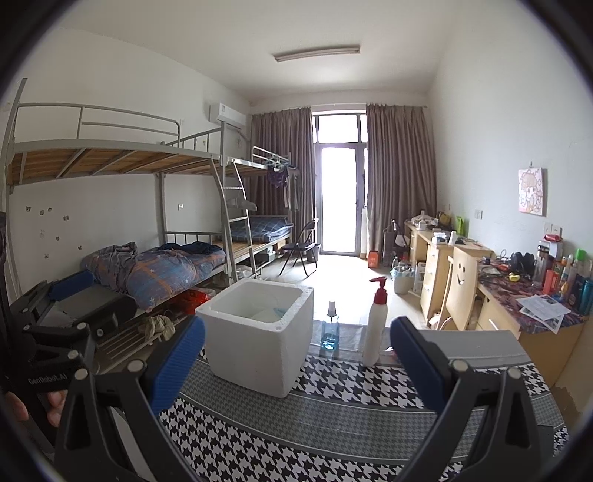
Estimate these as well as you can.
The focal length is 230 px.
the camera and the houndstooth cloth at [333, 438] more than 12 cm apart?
yes
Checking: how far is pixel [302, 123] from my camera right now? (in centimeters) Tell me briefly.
From where the picture was taken, pixel [302, 123] is about 359.0 cm away.
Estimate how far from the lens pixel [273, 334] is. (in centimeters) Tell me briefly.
The z-distance from the camera to pixel [273, 334] is 31.2 cm.
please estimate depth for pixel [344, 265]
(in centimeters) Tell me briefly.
The range from the camera to pixel [344, 265] is 353.6 cm.
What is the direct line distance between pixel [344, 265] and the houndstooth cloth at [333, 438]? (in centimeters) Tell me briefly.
Measured point to point, pixel [344, 265] and the houndstooth cloth at [333, 438] are 334.6 cm apart.
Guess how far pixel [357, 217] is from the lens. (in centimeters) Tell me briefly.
From the viewpoint of this photo, pixel [357, 217] is 383.6 cm away.
